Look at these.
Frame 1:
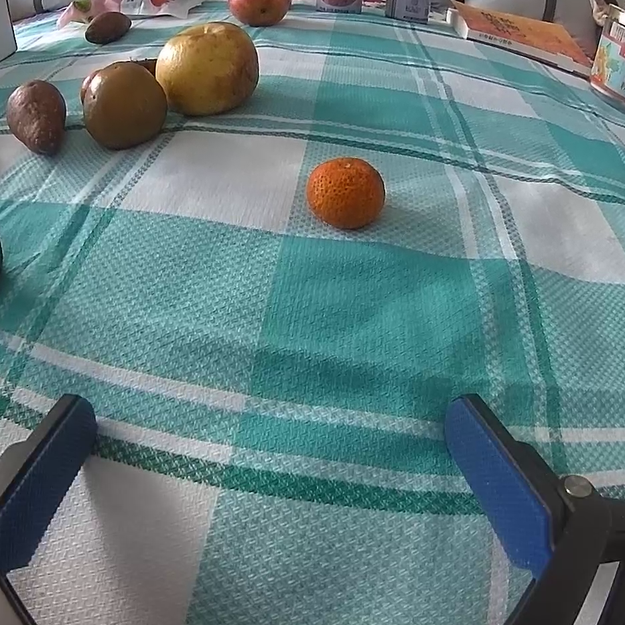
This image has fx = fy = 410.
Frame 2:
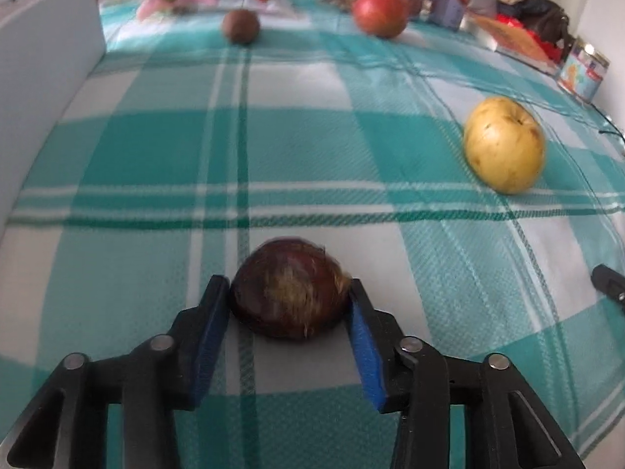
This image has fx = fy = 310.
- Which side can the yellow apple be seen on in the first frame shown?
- left
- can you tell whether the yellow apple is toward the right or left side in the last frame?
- right
